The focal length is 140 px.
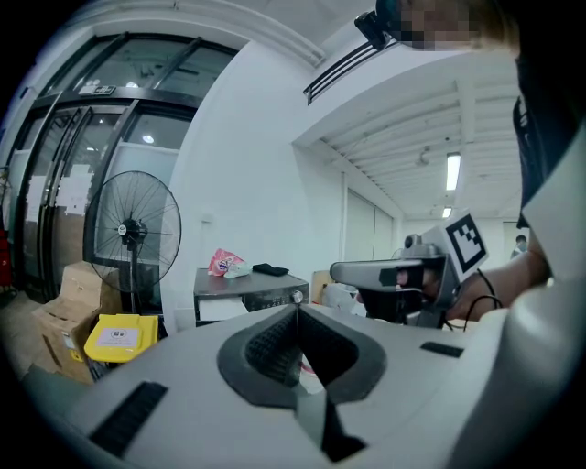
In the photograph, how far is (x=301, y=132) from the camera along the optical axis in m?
1.50

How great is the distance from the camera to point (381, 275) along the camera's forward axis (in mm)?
122

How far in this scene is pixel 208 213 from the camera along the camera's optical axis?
1.14 m

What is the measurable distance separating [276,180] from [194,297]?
143.3cm

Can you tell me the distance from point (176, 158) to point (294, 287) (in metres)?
1.84

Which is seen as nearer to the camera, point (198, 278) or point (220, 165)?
point (198, 278)

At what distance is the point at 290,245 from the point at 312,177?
41.39 inches

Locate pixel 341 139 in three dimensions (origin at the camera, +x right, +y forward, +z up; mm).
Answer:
(737, 1863, 1509)

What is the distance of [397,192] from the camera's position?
3.19m

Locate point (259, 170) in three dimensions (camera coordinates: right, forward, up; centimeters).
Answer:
(-38.8, 143.1, 71.8)

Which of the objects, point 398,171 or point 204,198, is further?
point 398,171

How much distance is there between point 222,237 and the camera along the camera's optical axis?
3.973 ft

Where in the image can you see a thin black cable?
[492,297]

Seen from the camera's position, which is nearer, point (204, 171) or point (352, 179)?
point (204, 171)

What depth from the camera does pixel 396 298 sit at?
0.14m

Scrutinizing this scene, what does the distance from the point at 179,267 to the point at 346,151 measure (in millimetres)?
2824

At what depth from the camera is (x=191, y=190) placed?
103.8 cm

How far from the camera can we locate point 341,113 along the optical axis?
111.6cm
